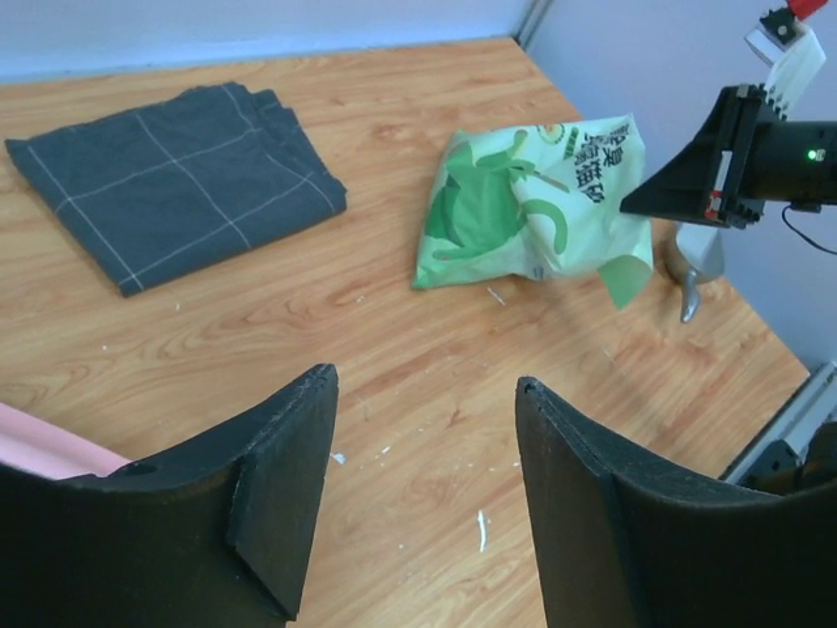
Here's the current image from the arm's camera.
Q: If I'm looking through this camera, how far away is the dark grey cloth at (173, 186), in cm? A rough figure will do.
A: 47 cm
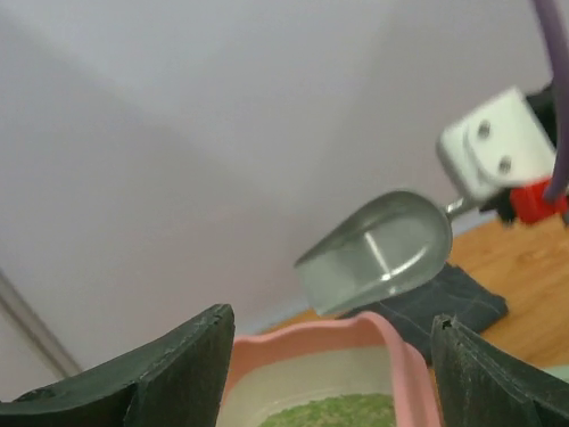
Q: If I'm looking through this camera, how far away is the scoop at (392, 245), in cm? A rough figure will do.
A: 39 cm
